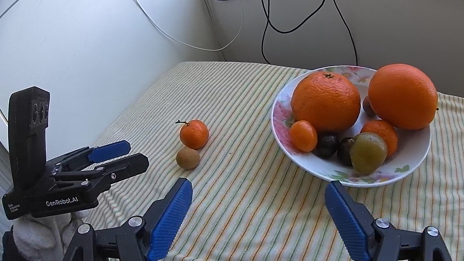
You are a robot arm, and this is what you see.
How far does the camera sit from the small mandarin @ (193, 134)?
~22.7 cm

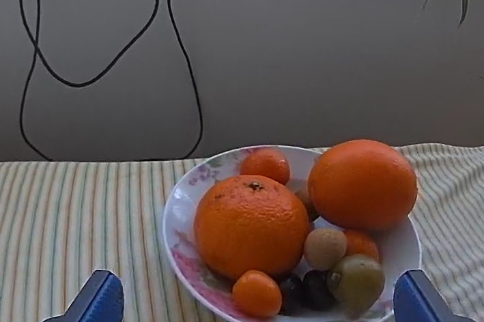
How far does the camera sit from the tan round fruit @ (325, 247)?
~24.2 cm

